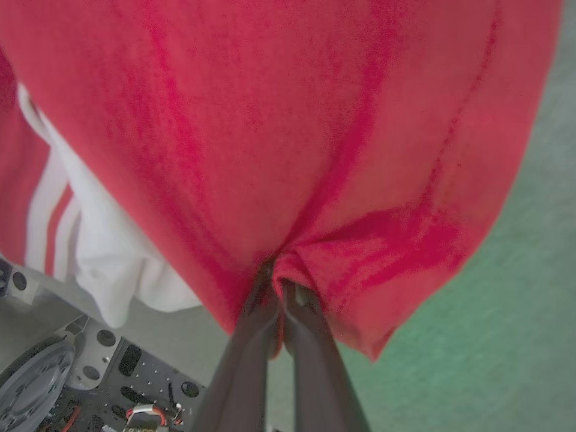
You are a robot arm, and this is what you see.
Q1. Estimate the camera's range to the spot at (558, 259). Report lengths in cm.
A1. about 9.0 cm

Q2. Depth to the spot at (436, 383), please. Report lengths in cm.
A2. about 11.2 cm

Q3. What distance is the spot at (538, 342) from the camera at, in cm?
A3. about 9.8 cm

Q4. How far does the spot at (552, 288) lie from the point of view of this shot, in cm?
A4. about 9.2 cm

